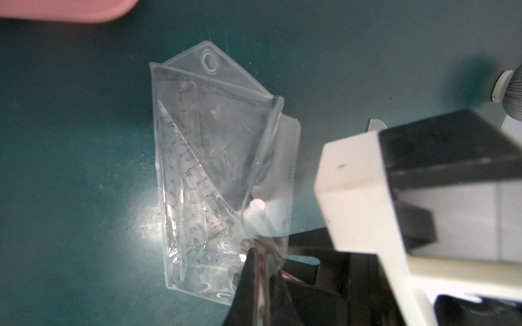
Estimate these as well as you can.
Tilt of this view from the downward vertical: 33°
